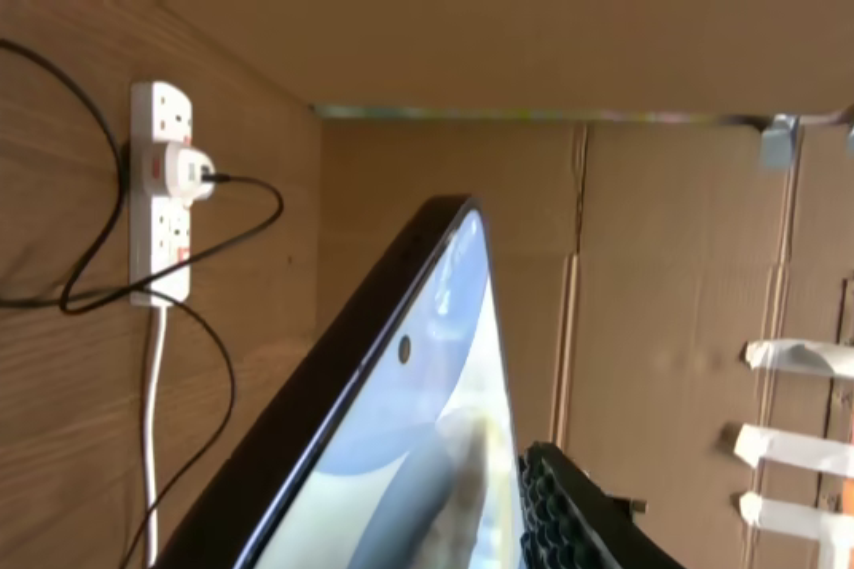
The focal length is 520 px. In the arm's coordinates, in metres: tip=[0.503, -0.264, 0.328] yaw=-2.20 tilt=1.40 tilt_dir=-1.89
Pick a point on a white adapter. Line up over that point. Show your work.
White adapter: pixel (180, 163)
Spot straight below the gripper: left of the image
Gap right in the image ≈ 0.333 m
Gap up in the image ≈ 0.086 m
Image right, in the arm's axes = (cos(yaw), sin(yaw)) = (cos(-2.20), sin(-2.20)) = (-0.589, -0.808)
Image up, in the arm's axes = (-sin(yaw), cos(yaw)) = (0.808, -0.589)
Move = gap right × image right + gap up × image up = 0.333 × (-0.589, -0.808) + 0.086 × (0.808, -0.589) = (-0.127, -0.320) m
Target = tip + move = (0.503, -0.264) + (-0.127, -0.320) = (0.376, -0.584) m
Distance to move = √((-0.127)² + (-0.320)²) = 0.344 m
Already lined up (within 0.02 m)? 0.344 ≥ 0.02, so no
